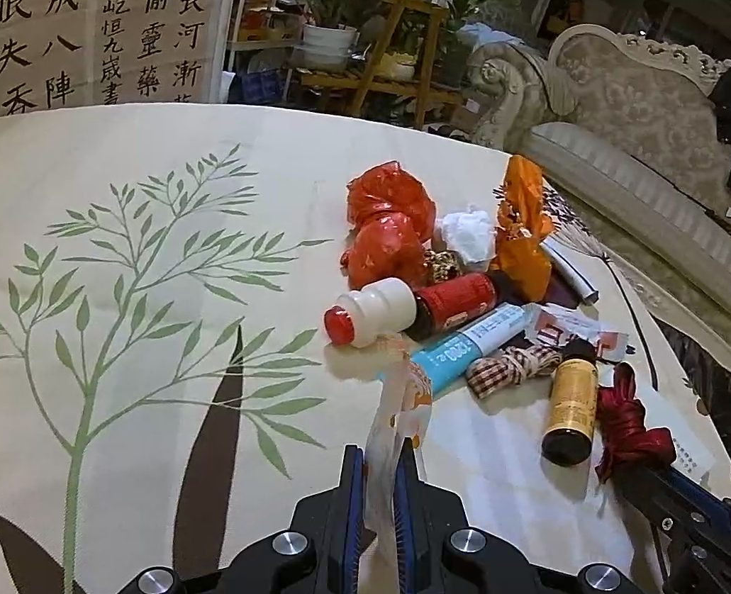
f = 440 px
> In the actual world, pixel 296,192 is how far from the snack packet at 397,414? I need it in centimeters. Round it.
21
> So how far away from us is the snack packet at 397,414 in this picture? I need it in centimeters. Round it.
12
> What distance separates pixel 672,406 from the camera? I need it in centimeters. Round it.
22
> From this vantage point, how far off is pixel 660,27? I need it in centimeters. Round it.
355
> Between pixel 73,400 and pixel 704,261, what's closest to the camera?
pixel 73,400
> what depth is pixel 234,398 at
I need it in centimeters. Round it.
16
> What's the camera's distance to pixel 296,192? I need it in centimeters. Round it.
30
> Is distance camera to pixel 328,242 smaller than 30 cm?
yep
